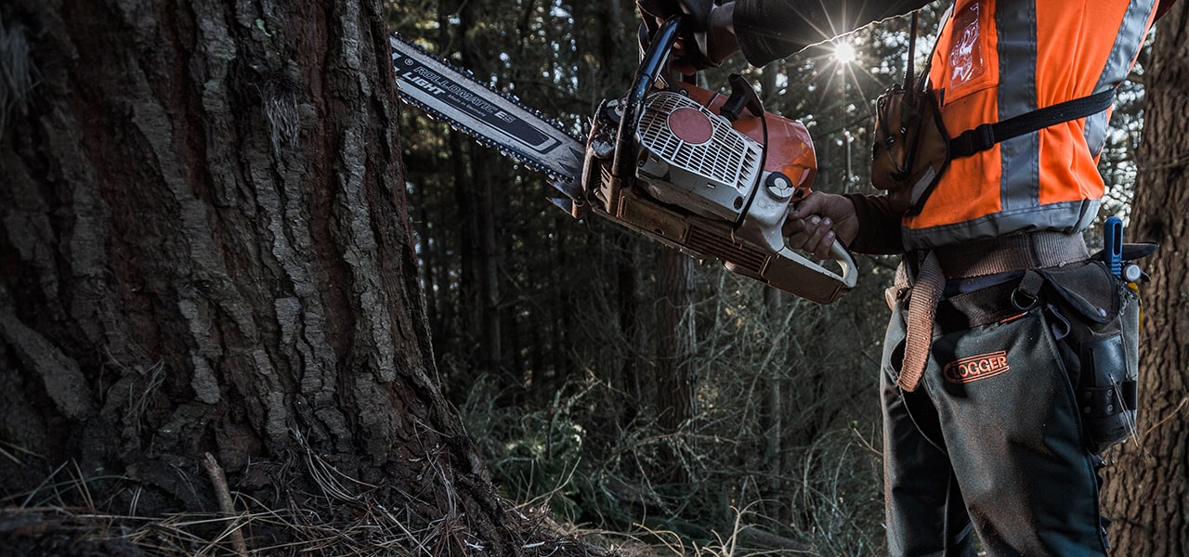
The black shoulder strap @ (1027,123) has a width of 3 cm.
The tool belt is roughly 45 cm across.
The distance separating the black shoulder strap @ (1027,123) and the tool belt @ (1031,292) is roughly 29 cm.
